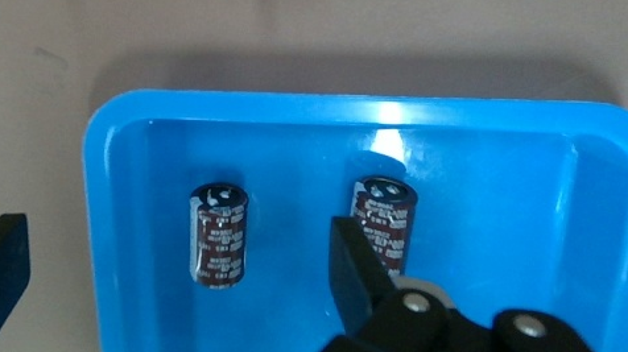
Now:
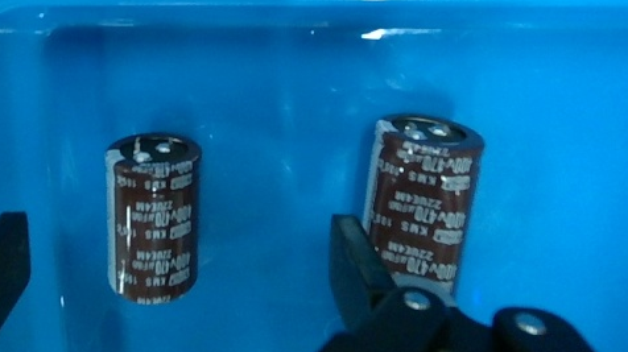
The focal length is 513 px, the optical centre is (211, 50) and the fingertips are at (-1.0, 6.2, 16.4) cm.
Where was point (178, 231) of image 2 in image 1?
[234, 246]
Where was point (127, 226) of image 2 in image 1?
[205, 243]
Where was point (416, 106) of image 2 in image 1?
[381, 171]
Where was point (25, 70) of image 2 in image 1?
[139, 148]
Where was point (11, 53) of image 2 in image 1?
[131, 138]
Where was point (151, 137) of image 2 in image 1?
[215, 186]
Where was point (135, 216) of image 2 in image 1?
[210, 238]
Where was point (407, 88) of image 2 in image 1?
[375, 161]
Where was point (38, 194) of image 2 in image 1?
[144, 221]
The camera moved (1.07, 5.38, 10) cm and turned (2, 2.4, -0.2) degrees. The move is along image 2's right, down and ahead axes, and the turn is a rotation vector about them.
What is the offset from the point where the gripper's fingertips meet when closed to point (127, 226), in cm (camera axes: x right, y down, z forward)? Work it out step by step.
Match in image 1: (205, 243)
Lens distortion: small
With the camera's turn undone = (205, 243) rotated by (-2, -2.4, 0.2) degrees = (183, 264)
Parallax in x = 183 − 127 = 56 px
Pixels from centre = 183 − 211 = -28 px
Depth = (focal length × move right − pixels from centre × move ahead) ÷ parallax = (513 × 1.07 − (-28) × 10) ÷ 56 = (548.91 − (-280)) ÷ 56 = 828.91 ÷ 56 = 14.8 cm
Right of the camera = (x − centre x) × depth ÷ focal length = (127 − 211) × 14.8 ÷ 513 = -2.4 cm
Down from the camera = (y − centre y) × depth ÷ focal length = (226 − 50) × 14.8 ÷ 513 = 5.1 cm
From the fingertips = (right, down, depth) − fingertips = (-2.4, 5.1, 14.8) − (-1.0, 6.2, 16.4) = (-1.4, -1.1, -1.6) cm
If I closed now, would that point be between the fingertips? maybe
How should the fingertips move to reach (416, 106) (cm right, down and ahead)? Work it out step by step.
Match in image 1: (381, 171)
Lens distortion: small
With the camera's turn undone = (381, 171) rotated by (-2, -2.4, 0.2) degrees = (358, 189)
Parallax in y = 189 − 106 = 83 px
Pixels from centre = 189 − 50 = 139 px
Depth = (focal length × move down − pixels from centre × move ahead) ÷ parallax = (513 × 5.38 − 139 × 10) ÷ 83 = (2759.94 − 1390) ÷ 83 = 1369.94 ÷ 83 = 16.5 cm
Right of the camera = (x − centre x) × depth ÷ focal length = (416 − 211) × 16.5 ÷ 513 = 6.6 cm
Down from the camera = (y − centre y) × depth ÷ focal length = (106 − 50) × 16.5 ÷ 513 = 1.8 cm
From the fingertips = (right, down, depth) − fingertips = (6.6, 1.8, 16.5) − (-1.0, 6.2, 16.4) = (7.6, -4.4, 0.1) cm
If I closed now, would that point be between the fingertips? no
